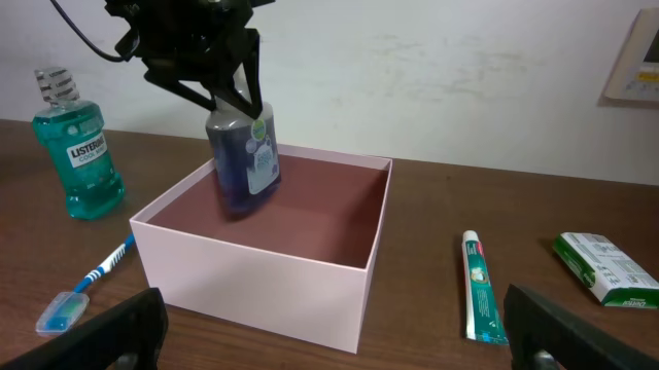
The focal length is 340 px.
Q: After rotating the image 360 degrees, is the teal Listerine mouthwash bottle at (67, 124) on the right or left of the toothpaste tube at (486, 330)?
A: left
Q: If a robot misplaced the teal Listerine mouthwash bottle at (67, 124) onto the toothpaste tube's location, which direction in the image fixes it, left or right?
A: left
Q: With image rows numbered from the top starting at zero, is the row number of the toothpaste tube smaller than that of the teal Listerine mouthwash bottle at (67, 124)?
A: no
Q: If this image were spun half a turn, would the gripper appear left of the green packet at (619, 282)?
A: no
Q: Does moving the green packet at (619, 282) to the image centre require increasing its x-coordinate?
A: no
